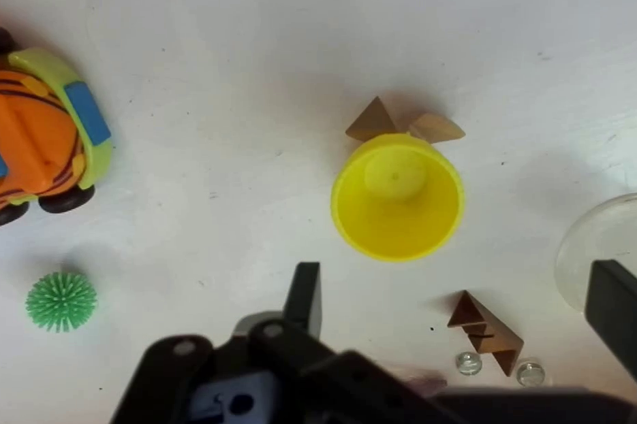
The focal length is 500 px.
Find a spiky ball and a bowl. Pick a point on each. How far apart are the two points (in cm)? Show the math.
Spiky ball: at (62, 302), depth: about 31.3 cm
Bowl: at (397, 201), depth: about 25.3 cm
Offset in the image plane: about 21.5 cm
Depth offset = 31.3 - 25.3 = 6.0 cm
Total distance = sqrt(offset in the image plane^2 + depth offset^2) = sqrt(21.5^2 + 6.0^2) = 22.3 cm
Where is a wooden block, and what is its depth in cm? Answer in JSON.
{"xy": [373, 121], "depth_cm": 24.6}
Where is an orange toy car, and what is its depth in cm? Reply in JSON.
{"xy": [13, 143], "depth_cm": 22.9}
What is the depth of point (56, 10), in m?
0.260
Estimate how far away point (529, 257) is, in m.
0.325
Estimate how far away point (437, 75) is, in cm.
27.3
